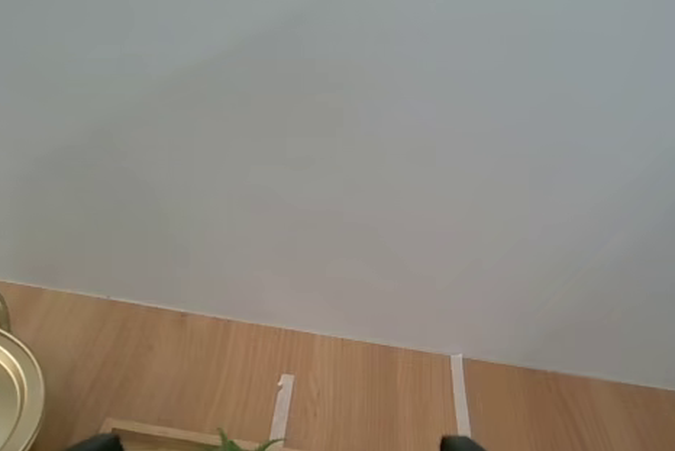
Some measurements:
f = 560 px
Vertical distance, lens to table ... 402 millimetres
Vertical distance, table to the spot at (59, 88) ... 207 millimetres
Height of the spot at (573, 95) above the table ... 268 millimetres
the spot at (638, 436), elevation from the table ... 0 millimetres
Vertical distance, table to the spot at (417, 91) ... 250 millimetres
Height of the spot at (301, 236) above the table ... 111 millimetres
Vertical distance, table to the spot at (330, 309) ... 34 millimetres
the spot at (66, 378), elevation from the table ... 0 millimetres
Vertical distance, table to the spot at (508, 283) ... 98 millimetres
